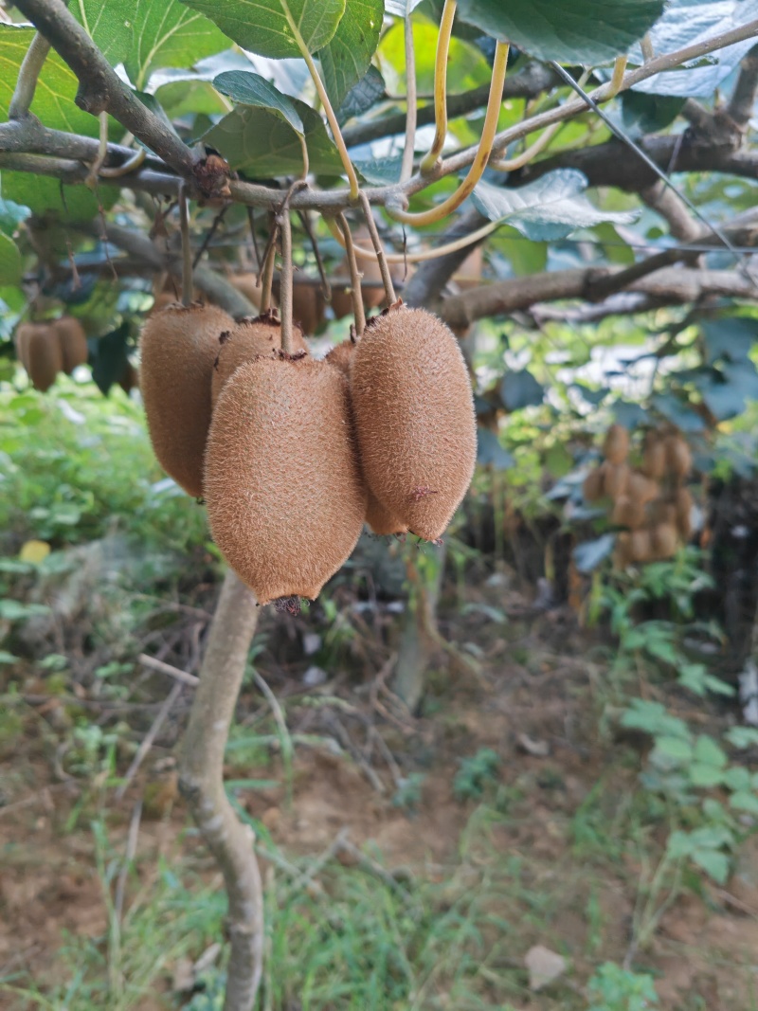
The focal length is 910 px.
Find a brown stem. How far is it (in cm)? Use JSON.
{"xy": [286, 282], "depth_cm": 28.0}
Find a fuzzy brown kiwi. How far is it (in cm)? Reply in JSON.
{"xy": [283, 476], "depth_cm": 26.3}
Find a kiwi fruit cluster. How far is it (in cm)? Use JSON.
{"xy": [307, 437], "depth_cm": 26.9}
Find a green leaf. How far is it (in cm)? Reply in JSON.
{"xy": [545, 206], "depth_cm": 36.3}
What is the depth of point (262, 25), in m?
0.28
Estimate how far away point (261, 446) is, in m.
0.26
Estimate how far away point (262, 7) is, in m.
0.27
